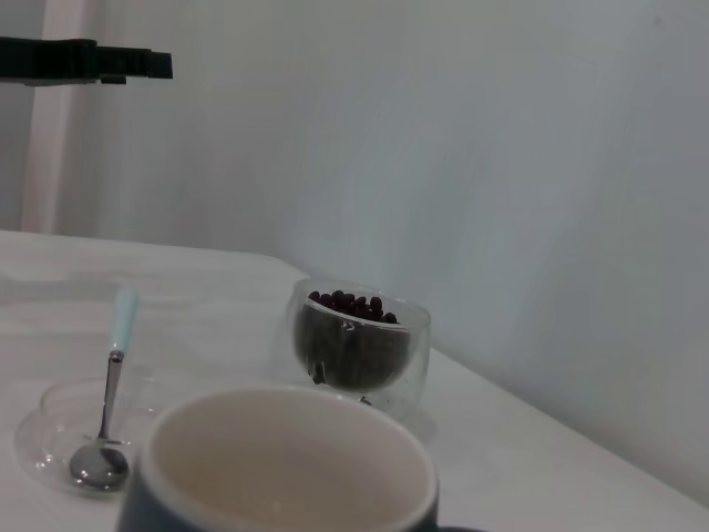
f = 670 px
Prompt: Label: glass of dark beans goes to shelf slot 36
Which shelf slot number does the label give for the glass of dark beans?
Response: Slot 36

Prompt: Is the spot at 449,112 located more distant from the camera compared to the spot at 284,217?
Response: nope

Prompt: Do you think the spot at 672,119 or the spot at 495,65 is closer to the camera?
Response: spot at 672,119

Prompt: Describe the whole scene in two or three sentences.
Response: A white surface stands against a plain pale wall, with a clear glass holding small dark red, bean-like pieces on it. To the left, a metal spoon with a light blue handle rests on a clear glass dish, and a cup with a pale interior and dark outside fills the foreground. A dark bar-shaped object juts in from the upper left.

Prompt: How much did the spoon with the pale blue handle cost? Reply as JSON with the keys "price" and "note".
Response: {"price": null, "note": "The photo doesn't show what the spoon cost, so I can't tell."}

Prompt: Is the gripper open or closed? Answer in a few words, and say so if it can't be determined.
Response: Can't tell from this view

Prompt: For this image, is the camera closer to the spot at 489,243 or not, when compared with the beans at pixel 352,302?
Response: nope

